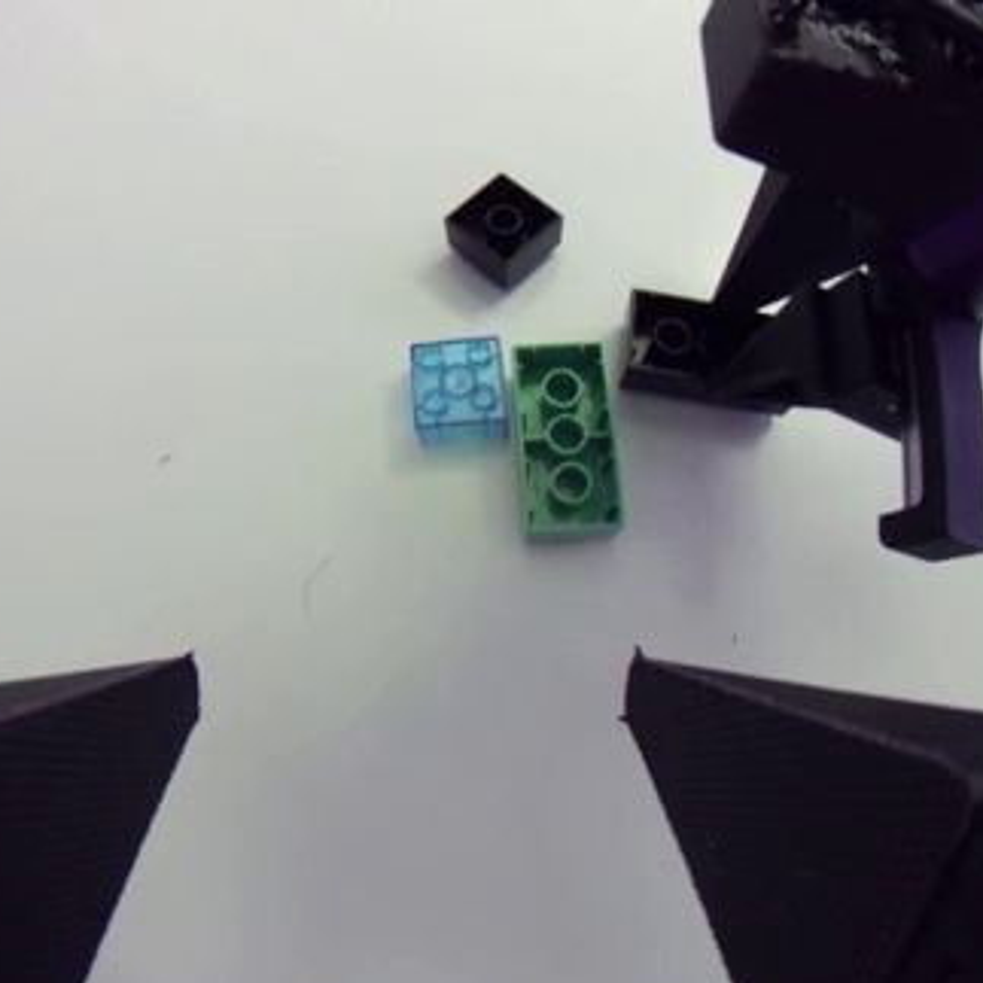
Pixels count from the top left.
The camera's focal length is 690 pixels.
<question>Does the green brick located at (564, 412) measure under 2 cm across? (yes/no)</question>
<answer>No.</answer>
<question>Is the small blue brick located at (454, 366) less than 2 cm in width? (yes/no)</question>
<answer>No.</answer>
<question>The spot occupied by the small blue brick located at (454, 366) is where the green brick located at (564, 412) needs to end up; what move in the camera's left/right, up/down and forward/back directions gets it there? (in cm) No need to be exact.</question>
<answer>left by 4; up by 2; forward by 1</answer>
